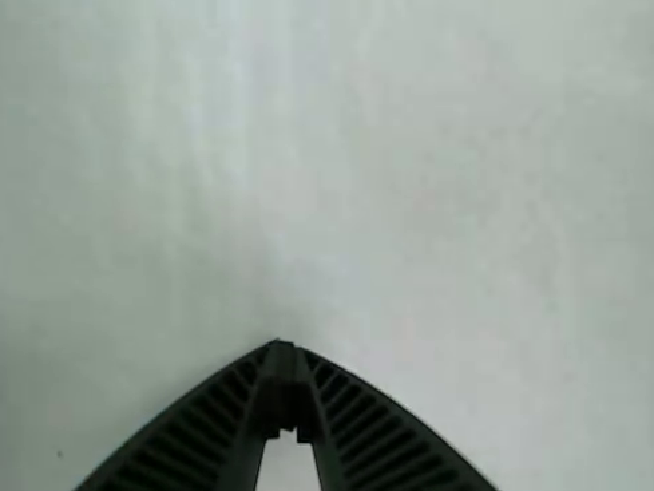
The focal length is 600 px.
Input: The point at (52, 137) and the point at (356, 98): distance in mm? No need to be exact.
Output: Straight line: 63mm.
Input: depth from camera for the point at (91, 195)
Answer in mm. No need to be exact.
Output: That's 128mm.
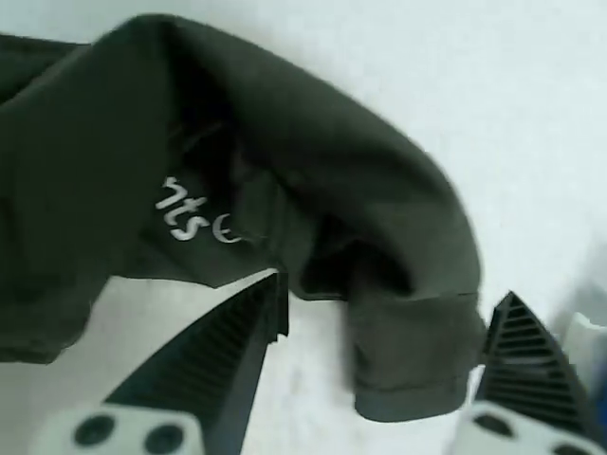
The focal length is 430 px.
Input: The point at (299, 414) and the point at (150, 375): distance in mm? No need to be exact.
Output: Straight line: 126mm.
Input: depth from camera for the point at (299, 414)
Answer in mm. No need to be exact.
Output: That's 197mm.
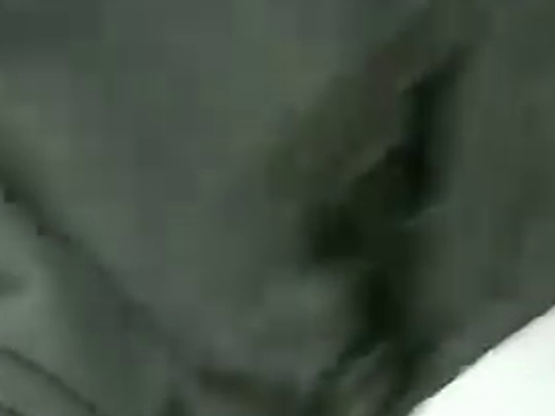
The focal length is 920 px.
Input: The point at (29, 291) and the point at (183, 33): distance in mm? No need to be exact.
Output: Straight line: 67mm.
Input: depth from camera for the point at (436, 384)
Answer in mm. No need to be exact.
Output: That's 227mm.
